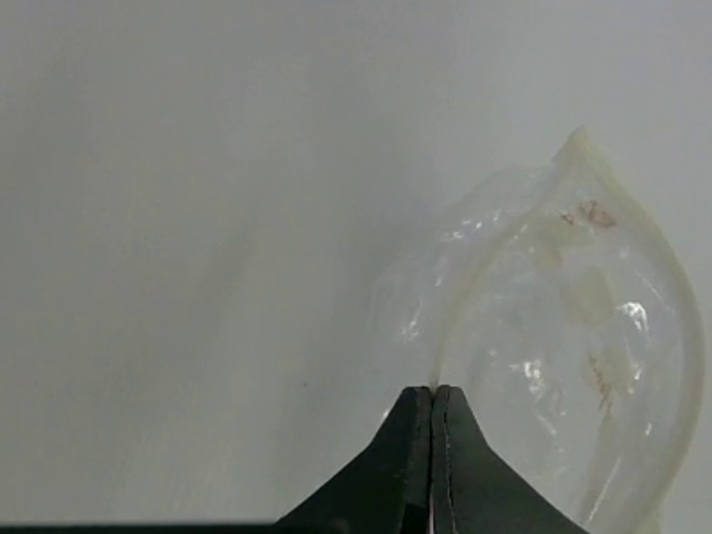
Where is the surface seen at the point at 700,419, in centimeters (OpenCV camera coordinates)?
(16.9, 7.5, 32.5)

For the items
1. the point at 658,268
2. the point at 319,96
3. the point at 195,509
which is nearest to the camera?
the point at 195,509

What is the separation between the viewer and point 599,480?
0.309m

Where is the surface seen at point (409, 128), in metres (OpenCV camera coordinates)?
(0.028, -0.071, 0.366)

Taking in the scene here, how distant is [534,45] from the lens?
383 millimetres

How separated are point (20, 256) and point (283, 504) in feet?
0.550

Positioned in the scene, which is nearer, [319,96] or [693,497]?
[693,497]

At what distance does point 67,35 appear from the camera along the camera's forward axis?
0.376 m

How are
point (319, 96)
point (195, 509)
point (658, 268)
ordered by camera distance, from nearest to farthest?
1. point (195, 509)
2. point (658, 268)
3. point (319, 96)

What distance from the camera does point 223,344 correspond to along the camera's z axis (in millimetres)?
332

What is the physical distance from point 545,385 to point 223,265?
0.531 ft

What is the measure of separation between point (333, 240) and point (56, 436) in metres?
0.153

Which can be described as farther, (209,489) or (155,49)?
(155,49)

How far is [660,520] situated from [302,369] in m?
0.183

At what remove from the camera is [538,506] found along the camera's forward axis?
0.271 ft

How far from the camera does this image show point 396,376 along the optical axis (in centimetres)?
32.8

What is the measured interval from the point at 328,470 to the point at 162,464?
0.073 metres

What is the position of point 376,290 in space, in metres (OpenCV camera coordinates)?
(0.011, 0.012, 0.341)

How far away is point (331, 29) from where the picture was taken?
1.253ft

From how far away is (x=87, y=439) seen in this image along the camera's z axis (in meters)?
0.319

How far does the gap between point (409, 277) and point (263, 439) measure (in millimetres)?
102

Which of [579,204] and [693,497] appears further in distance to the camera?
[579,204]

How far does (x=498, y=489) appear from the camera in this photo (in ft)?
0.286
